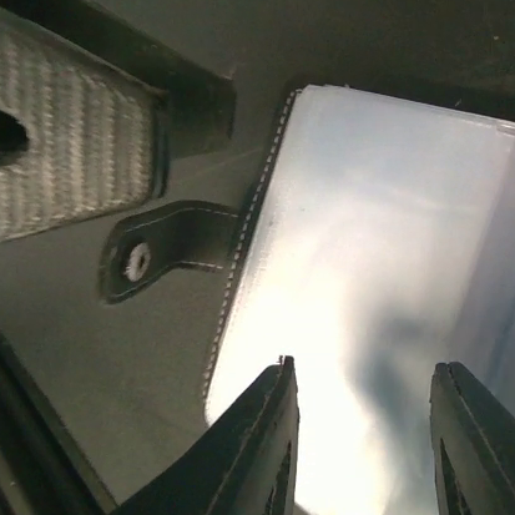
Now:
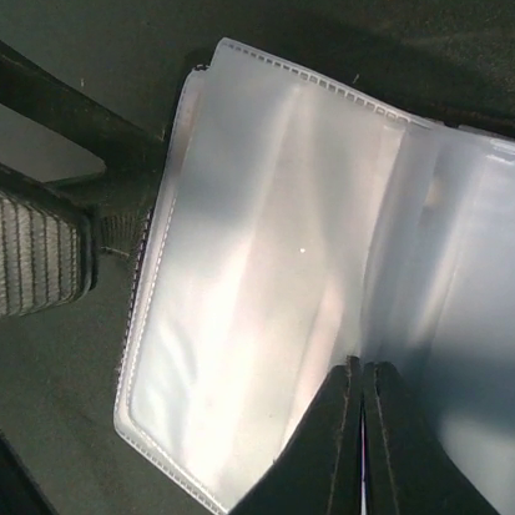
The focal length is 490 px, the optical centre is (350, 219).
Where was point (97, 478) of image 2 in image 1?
hidden
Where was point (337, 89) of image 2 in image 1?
[448, 116]
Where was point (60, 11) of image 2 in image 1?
[156, 36]
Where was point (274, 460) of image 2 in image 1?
on the gripper
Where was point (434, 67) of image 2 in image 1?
out of view
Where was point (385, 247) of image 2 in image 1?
[496, 261]
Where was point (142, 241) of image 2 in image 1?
[237, 250]
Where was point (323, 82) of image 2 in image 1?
[434, 110]
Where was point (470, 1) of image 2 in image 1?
out of view
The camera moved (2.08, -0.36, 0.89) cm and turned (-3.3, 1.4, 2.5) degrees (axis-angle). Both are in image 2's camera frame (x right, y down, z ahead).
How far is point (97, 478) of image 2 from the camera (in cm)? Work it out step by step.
Same point in image 1: hidden, so can't triangulate
Estimated depth ~ 15.3 cm
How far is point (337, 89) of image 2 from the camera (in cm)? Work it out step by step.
Same point in image 1: (448, 116)
Lens distortion: small
Without the rotation = (448, 116) rotated by (3.3, -1.4, -2.5) degrees = (432, 83)
Disparity in x = 432 - 337 = 95 px
Pixels from centre = 432 - 350 = 82 px
Depth = (focal length * move right - pixels from centre * move ahead) / disparity = (490 * 2.08 - 82 * 0.89) / 95 = (1019.2 - 72.98) / 95 = 946.22 / 95 = 10.0 cm
